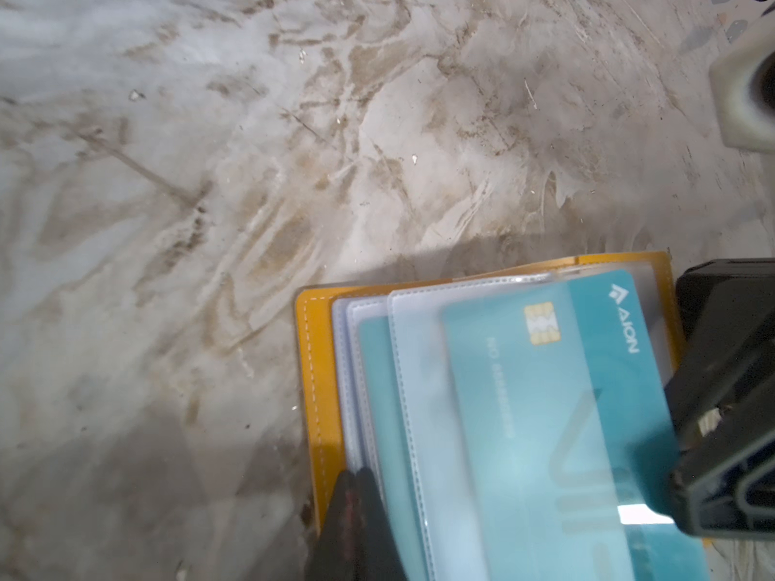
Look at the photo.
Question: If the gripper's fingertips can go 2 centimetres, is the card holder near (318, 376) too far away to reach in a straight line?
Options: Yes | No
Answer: Yes

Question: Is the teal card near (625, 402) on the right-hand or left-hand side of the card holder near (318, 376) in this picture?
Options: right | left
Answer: right

